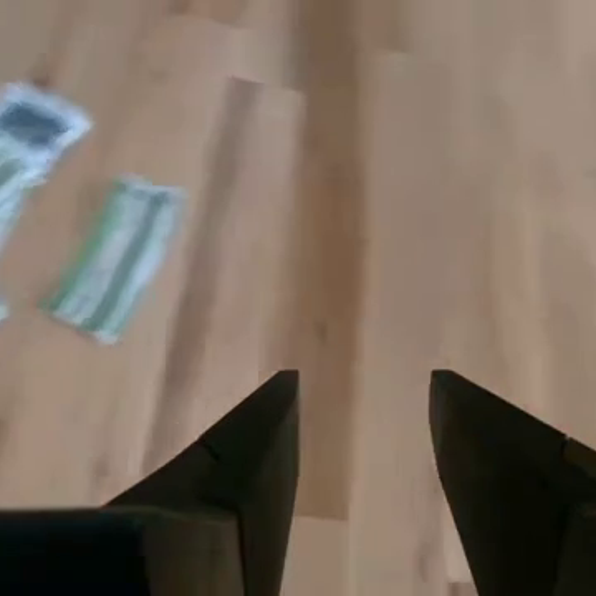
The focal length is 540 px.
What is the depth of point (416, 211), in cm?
29.6
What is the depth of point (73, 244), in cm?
25.4
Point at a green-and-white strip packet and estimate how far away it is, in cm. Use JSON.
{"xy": [115, 267], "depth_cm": 25.3}
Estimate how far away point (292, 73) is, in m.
0.319
